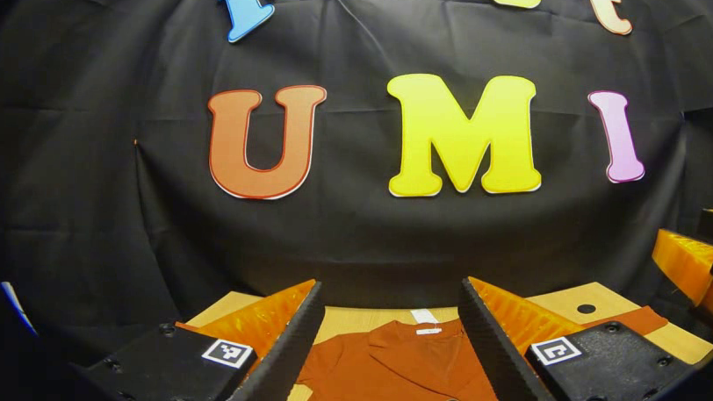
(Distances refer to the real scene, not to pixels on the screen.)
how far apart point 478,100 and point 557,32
35.4cm
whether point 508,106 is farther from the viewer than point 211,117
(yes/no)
no
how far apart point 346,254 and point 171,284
57.0cm
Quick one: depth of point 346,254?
59.9cm
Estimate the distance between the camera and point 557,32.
45.5cm
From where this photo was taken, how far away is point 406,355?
43.2cm
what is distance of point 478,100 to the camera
51.1cm
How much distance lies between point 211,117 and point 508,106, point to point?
70.7cm
